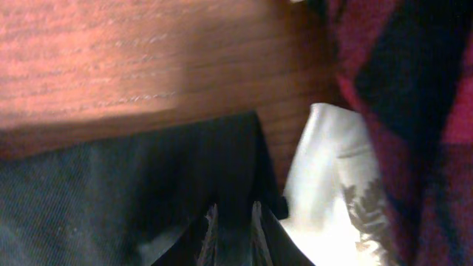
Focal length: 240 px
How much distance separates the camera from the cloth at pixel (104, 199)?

about 10.5 cm

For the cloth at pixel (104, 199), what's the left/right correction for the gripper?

left by 5.7 cm

